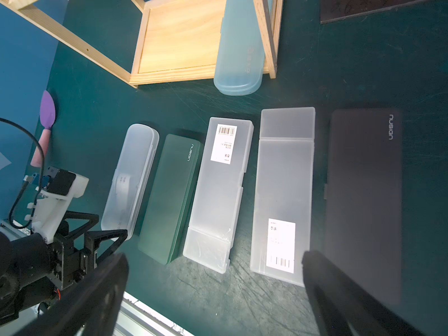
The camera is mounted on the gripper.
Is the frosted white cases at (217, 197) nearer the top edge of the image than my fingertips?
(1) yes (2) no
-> (1)
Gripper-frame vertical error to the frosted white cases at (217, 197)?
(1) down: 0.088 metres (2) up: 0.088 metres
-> (1)
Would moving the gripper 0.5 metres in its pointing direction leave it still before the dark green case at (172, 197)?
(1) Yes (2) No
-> (2)
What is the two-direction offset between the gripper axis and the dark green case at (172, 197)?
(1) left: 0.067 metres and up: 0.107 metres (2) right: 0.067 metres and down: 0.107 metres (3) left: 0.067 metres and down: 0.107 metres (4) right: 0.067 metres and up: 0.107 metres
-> (3)
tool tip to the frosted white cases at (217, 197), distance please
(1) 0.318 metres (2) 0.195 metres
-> (2)
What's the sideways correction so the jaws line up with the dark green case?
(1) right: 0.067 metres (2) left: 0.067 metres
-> (2)
